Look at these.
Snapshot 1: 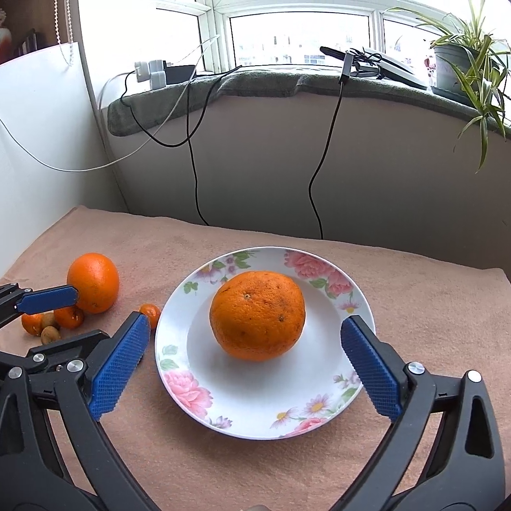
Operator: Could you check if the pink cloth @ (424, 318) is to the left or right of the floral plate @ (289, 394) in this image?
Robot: right
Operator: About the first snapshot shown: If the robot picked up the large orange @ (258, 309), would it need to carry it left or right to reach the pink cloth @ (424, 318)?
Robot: right
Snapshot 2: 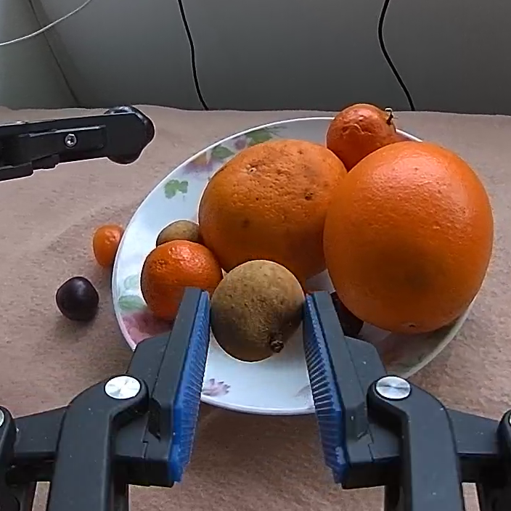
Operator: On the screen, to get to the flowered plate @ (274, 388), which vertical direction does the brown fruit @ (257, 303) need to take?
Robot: down
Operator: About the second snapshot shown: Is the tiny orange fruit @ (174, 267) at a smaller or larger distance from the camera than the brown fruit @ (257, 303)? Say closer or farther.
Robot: farther
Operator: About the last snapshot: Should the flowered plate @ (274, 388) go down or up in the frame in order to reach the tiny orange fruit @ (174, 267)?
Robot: up
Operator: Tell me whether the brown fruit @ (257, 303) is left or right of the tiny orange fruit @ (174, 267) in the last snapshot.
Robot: right
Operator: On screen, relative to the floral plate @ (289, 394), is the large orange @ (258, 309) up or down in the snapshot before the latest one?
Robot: up
